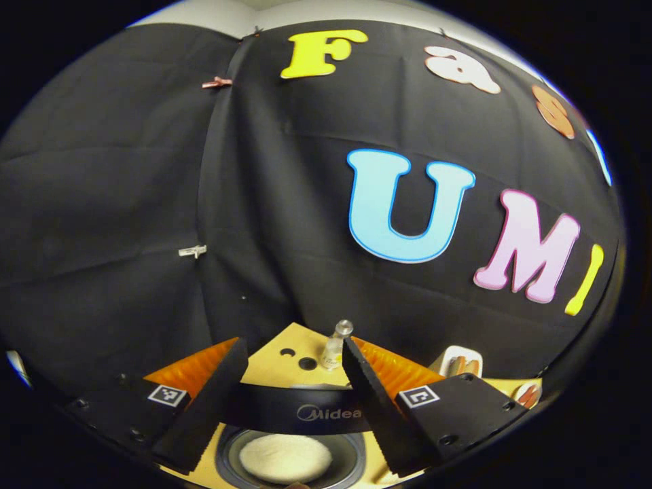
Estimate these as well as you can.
which one closer to camera, the bottle at 336,343 or the surface at 250,332?
The bottle at 336,343
which one closer to camera, the surface at 438,381 or the surface at 386,113?
The surface at 438,381
which one closer to camera, the surface at 416,177 or the surface at 267,278?
The surface at 416,177
which one closer to camera, the surface at 430,158 or the surface at 219,377?
The surface at 219,377
Distance between the bottle at 336,343 and the surface at 438,381 please
I need it in centimetres.
~43.2 centimeters
What is the Euclidean distance between the surface at 416,177 and the surface at 430,158? I need it in centimetres.
~7.0 centimeters
Estimate the distance that separates the surface at 250,332 and the surface at 267,278. I need it in centimetres.
~32.3 centimeters
